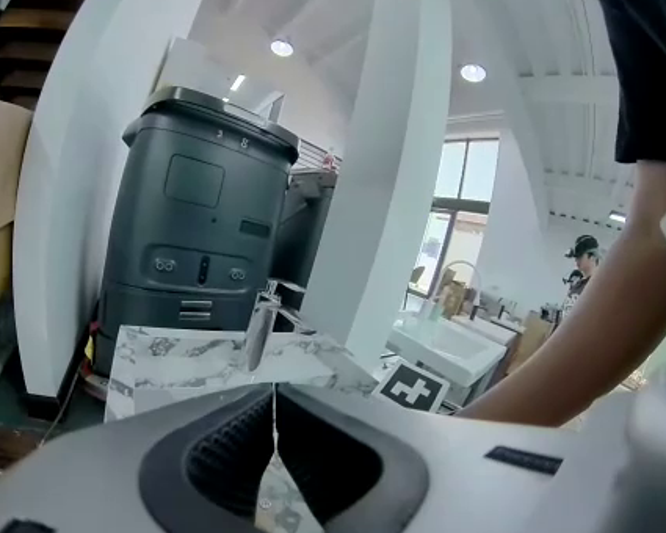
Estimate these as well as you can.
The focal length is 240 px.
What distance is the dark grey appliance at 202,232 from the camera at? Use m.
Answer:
0.598 m.
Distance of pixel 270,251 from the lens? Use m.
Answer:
0.784 m.
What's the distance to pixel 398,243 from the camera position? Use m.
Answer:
0.674 m.
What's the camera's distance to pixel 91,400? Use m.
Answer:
0.444 m.
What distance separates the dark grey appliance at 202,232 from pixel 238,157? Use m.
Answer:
0.248 m.
